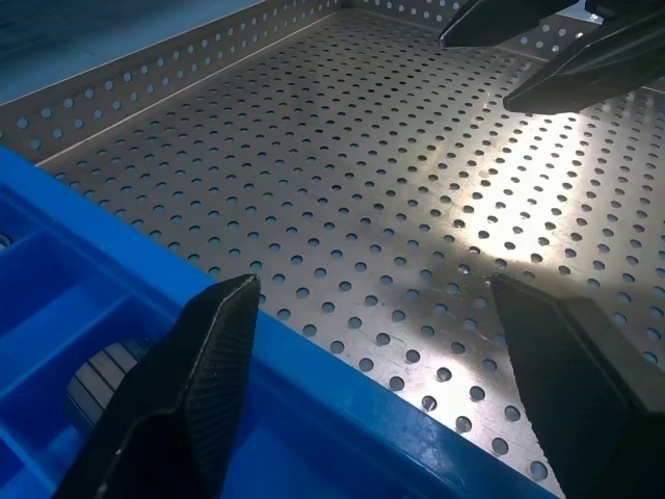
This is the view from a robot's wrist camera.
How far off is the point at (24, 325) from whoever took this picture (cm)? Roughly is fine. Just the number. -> 17
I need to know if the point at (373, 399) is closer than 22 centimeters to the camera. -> Yes.
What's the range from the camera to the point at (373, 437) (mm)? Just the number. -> 100
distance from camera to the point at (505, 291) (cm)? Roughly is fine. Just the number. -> 10
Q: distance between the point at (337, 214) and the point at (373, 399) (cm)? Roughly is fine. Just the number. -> 15
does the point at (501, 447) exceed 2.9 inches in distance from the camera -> Yes.
